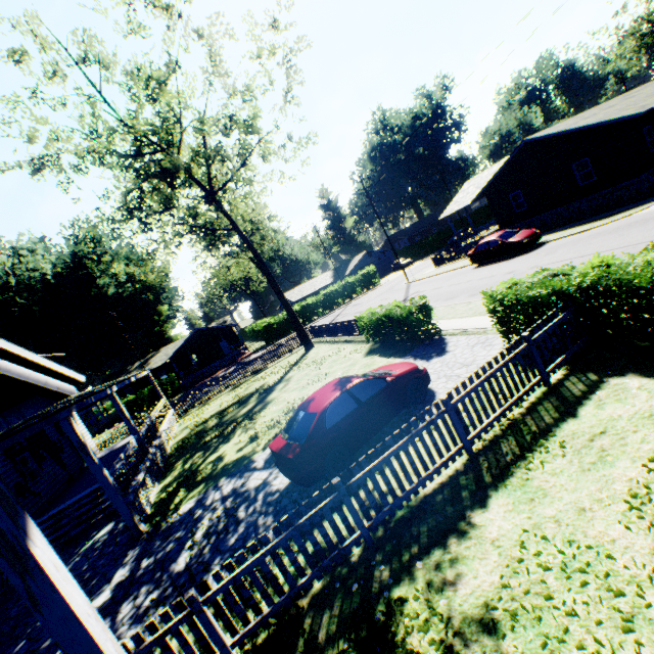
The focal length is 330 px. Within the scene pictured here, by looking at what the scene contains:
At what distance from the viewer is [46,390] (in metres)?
2.60

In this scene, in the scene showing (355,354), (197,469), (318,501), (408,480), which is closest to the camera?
(318,501)

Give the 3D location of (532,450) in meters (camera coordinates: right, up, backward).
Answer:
(3.57, -2.14, -5.67)

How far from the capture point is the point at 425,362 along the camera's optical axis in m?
11.8

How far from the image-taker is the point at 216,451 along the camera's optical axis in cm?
1385

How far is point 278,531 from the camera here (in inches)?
198

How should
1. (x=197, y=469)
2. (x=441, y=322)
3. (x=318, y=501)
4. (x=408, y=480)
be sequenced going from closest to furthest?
1. (x=318, y=501)
2. (x=408, y=480)
3. (x=197, y=469)
4. (x=441, y=322)

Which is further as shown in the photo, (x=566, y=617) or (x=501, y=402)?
(x=501, y=402)

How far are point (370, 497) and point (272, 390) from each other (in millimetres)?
14086

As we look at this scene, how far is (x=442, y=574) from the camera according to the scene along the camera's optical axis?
4441mm

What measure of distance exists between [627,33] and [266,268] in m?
72.9

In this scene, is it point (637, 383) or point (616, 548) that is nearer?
point (616, 548)

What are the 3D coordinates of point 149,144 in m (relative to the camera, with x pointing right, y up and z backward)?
(-10.63, 10.94, -19.61)

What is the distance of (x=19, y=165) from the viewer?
65.1 ft

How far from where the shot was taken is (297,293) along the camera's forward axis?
206ft

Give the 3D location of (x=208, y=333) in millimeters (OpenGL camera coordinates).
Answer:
(-17370, -978, -48125)

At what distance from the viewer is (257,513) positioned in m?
7.98

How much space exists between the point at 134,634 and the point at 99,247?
79.6 metres

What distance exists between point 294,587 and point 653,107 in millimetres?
28988

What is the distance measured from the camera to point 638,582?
340 cm

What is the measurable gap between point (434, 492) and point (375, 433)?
8.32 ft

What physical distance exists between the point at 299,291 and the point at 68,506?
52636 millimetres
